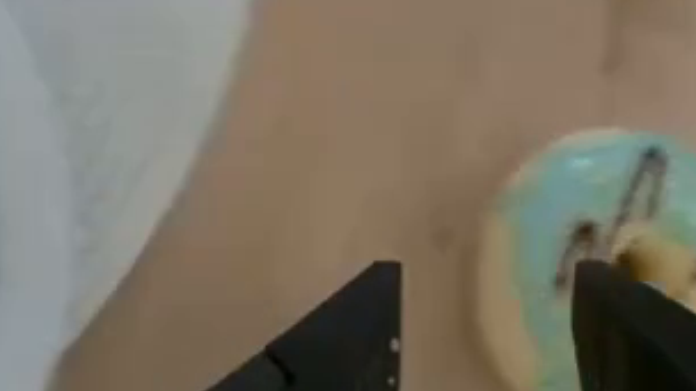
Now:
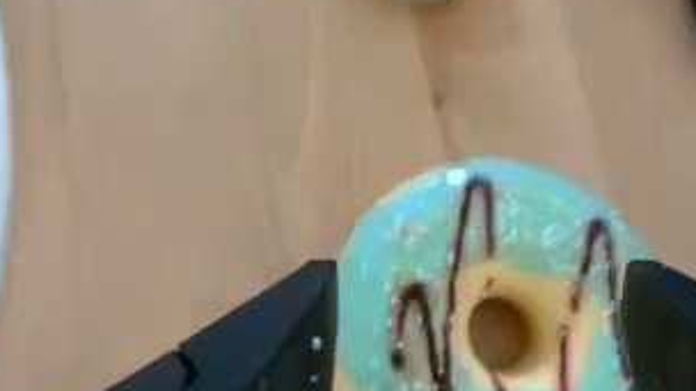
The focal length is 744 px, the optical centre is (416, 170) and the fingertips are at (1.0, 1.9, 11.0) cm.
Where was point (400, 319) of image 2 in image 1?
[567, 249]
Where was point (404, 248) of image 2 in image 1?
[585, 190]
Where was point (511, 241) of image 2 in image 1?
[667, 210]
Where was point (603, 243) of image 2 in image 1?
out of view
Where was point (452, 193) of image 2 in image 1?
[631, 156]
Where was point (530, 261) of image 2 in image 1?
[675, 232]
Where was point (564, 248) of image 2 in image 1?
out of view
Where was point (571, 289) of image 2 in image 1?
out of view
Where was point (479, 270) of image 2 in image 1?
[631, 228]
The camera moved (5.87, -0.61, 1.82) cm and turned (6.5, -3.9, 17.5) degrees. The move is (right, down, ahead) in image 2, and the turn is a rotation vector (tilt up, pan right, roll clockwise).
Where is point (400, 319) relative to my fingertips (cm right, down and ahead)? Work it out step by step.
Match in image 1: (567, 249)
Lens distortion: small
Without the rotation = (567, 249) rotated by (-6.5, 3.9, -17.5) degrees = (653, 278)
Disparity in x = 653 - 400 = 253 px
Pixels from centre = 653 - 416 = 237 px
Depth = (focal length * move right - pixels from centre * move ahead) / disparity = (744 * 5.87 - 237 * 1.82) / 253 = (4367.28 - 431.34) / 253 = 3935.94 / 253 = 15.6 cm
Right of the camera = (x - centre x) * depth / focal length = (400 - 416) * 15.6 / 744 = -0.3 cm
Down from the camera = (y - centre y) * depth / focal length = (319 - 170) * 15.6 / 744 = 3.1 cm
Offset = (right, down, depth) - fingertips = (-0.3, 3.1, 15.6) - (1.0, 1.9, 11.0) = (-1.3, 1.2, 4.6) cm
Is that point where the fingertips would close? no
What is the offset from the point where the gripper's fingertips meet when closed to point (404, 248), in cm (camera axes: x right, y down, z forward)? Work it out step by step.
Match in image 1: (585, 190)
Lens distortion: small
Without the rotation = (585, 190) rotated by (-6.5, 3.9, -17.5) degrees = (651, 214)
Disparity in x = 651 - 404 = 247 px
Pixels from centre = 651 - 416 = 235 px
Depth = (focal length * move right - pixels from centre * move ahead) / disparity = (744 * 5.87 - 235 * 1.82) / 247 = (4367.28 - 427.7) / 247 = 3939.58 / 247 = 15.9 cm
Right of the camera = (x - centre x) * depth / focal length = (404 - 416) * 15.9 / 744 = -0.3 cm
Down from the camera = (y - centre y) * depth / focal length = (248 - 170) * 15.9 / 744 = 1.7 cm
Offset = (right, down, depth) - fingertips = (-0.3, 1.7, 15.9) - (1.0, 1.9, 11.0) = (-1.3, -0.2, 4.9) cm
Is that point where the fingertips would close? no
